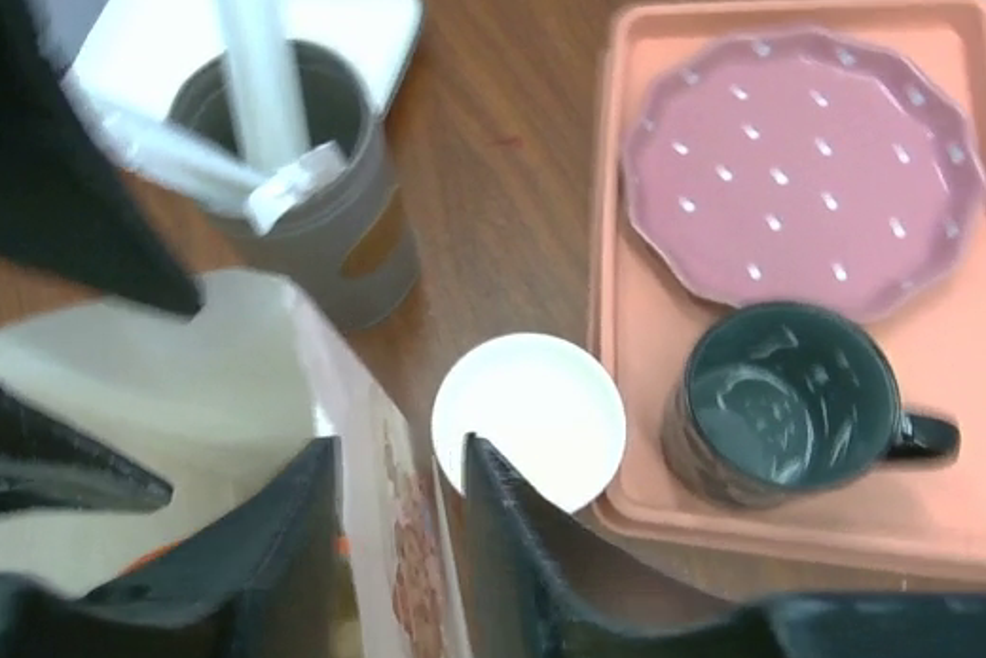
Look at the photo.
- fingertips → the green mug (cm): 32.1
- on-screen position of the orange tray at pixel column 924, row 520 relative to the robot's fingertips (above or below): below
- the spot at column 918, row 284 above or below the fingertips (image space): above
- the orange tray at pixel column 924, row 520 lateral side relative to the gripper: right
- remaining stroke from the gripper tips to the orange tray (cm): 10.0
